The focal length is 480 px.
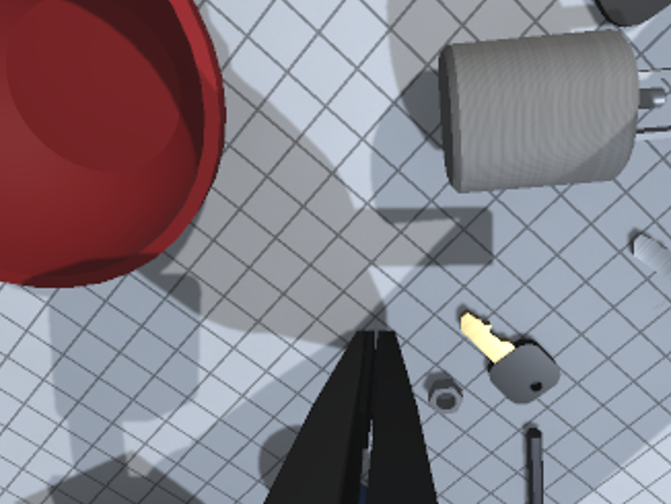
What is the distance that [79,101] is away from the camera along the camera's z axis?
0.434 ft

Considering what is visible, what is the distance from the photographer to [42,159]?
0.451 feet

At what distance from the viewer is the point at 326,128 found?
130mm

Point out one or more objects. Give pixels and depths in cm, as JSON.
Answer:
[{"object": "plug", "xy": [544, 110], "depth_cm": 8.7}, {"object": "bowl", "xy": [31, 73], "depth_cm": 13.1}, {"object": "nut", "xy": [449, 402], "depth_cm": 15.5}]

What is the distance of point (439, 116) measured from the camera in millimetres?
124

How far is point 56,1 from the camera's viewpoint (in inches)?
4.86

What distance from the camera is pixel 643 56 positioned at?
0.364 ft

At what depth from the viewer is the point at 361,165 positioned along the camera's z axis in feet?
0.43

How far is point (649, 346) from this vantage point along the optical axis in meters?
0.14
